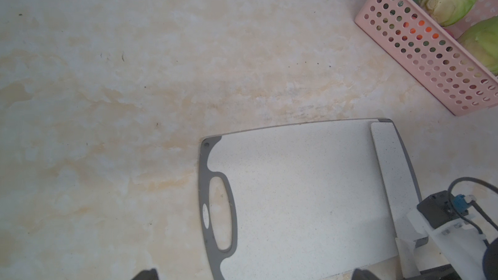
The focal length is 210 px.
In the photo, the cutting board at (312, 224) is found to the right of the gripper.
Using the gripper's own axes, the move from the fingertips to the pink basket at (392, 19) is 24.6 centimetres to the right, 11.9 centimetres up and 34.0 centimetres forward.
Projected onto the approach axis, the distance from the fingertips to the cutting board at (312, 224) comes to 15.2 centimetres.
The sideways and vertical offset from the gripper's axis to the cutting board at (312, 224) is 9.3 centimetres to the right and 12.3 centimetres down.
